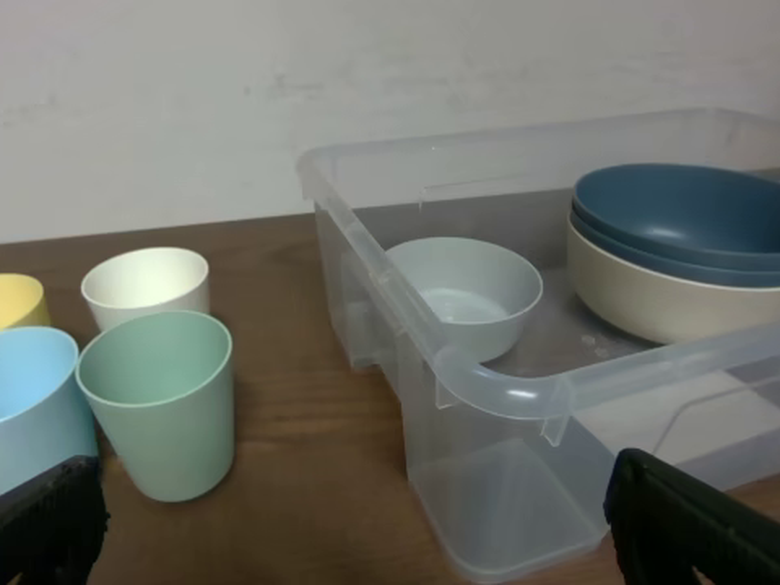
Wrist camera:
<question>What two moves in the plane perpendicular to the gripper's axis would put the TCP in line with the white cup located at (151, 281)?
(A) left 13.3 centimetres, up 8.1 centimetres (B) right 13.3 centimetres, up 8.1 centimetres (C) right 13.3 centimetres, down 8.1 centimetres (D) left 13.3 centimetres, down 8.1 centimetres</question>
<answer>D</answer>
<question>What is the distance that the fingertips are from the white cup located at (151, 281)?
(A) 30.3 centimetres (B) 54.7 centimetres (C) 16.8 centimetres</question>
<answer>A</answer>
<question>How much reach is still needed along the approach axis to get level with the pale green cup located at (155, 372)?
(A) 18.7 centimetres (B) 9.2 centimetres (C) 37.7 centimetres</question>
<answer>A</answer>
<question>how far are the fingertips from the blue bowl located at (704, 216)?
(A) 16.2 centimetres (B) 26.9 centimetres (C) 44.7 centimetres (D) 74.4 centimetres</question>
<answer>C</answer>
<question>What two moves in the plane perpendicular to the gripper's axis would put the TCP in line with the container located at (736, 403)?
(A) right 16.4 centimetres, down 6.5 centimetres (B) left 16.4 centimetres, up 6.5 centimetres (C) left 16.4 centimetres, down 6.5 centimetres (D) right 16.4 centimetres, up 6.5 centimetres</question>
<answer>A</answer>
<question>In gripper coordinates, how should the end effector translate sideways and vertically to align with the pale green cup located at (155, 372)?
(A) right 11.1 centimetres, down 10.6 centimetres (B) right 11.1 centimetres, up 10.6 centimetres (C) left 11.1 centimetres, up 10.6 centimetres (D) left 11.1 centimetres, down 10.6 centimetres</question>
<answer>D</answer>
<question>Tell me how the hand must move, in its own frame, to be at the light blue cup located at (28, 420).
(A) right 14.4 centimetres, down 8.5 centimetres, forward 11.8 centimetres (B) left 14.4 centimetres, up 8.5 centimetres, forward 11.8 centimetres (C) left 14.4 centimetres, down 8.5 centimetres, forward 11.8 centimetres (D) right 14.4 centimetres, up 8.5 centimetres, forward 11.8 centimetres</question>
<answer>C</answer>
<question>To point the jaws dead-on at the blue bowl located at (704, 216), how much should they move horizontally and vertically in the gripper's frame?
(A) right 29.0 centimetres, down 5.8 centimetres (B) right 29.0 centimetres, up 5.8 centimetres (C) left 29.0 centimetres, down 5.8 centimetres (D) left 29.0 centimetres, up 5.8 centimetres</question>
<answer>A</answer>
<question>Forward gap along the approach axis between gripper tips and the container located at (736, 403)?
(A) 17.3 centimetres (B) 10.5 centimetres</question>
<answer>B</answer>
